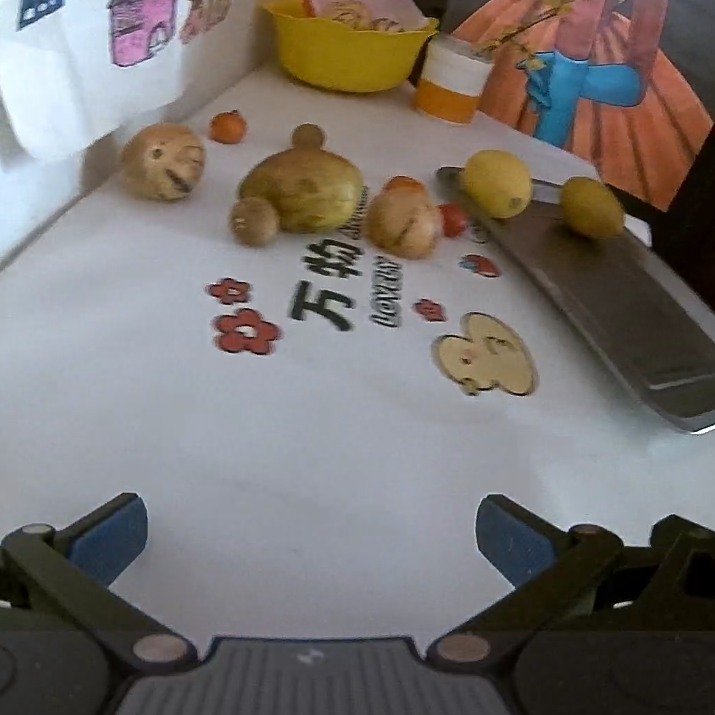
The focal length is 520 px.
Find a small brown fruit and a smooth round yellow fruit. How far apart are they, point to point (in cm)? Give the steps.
Small brown fruit: at (255, 222), depth ~ 27.1 cm
Smooth round yellow fruit: at (494, 178), depth ~ 35.4 cm
Offset across the image ~ 18.2 cm
Depth offset = 35.4 - 27.1 = 8.3 cm
Distance = sqrt(offset across the image**2 + depth offset**2) = sqrt(18.2**2 + 8.3**2) = 20.0 cm
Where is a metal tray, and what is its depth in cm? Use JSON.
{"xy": [641, 319], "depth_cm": 32.9}
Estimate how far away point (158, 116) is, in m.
0.358
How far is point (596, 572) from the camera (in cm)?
7.2
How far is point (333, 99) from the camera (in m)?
0.529
